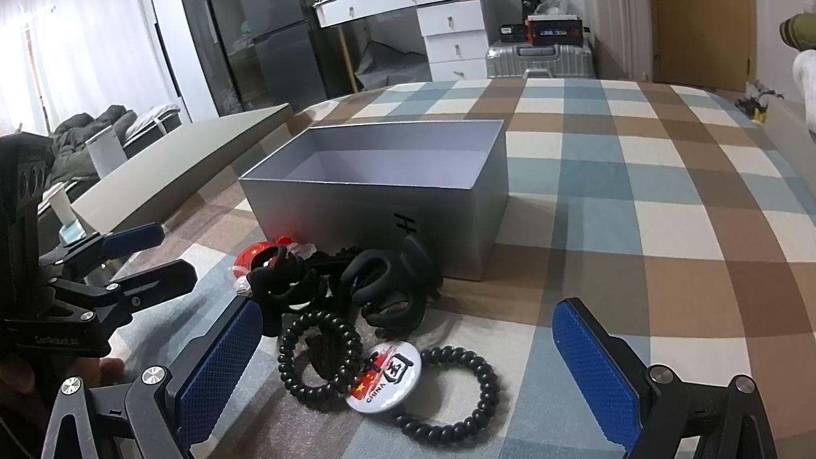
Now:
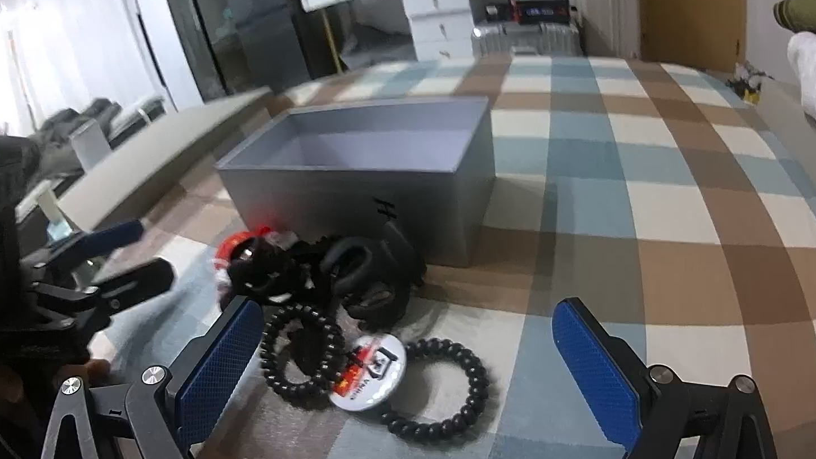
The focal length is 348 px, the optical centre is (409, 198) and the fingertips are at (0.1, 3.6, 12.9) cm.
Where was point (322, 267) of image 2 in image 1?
[343, 277]
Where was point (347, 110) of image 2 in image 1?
[365, 127]
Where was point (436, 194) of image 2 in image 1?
[452, 210]
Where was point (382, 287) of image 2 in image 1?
[400, 298]
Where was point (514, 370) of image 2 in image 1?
[524, 377]
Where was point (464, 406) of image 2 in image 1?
[475, 410]
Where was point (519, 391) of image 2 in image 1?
[528, 397]
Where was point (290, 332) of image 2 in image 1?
[308, 338]
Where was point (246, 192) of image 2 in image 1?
[268, 203]
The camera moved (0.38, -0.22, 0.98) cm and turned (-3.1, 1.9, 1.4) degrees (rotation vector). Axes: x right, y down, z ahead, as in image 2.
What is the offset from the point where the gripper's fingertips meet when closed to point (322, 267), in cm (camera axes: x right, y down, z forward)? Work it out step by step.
In image 1: (343, 277)
Lens distortion: too large to triangulate
Depth by eye ≈ 17.0 cm
Right of the camera ≈ -4.4 cm
Down from the camera ≈ 3.5 cm
From the fingertips = (right, down, depth) - fingertips = (-4.4, 3.5, 17.0) - (0.1, 3.6, 12.9) = (-4.5, -0.1, 4.1) cm
Between the fingers? no
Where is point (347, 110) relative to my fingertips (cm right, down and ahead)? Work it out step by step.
In image 1: (365, 127)
Lens distortion: small
Corrected for the turn = (365, 127) rotated by (3.1, -1.9, -1.4) degrees = (351, 108)
Parallax in x = 351 - 347 = 4 px, too small to triangulate
Depth by eye ≈ 27.6 cm
Right of the camera ≈ -5.1 cm
Down from the camera ≈ -7.2 cm
From the fingertips = (right, down, depth) - fingertips = (-5.1, -7.2, 27.6) - (0.1, 3.6, 12.9) = (-5.2, -10.8, 14.7) cm
Between the fingers? no
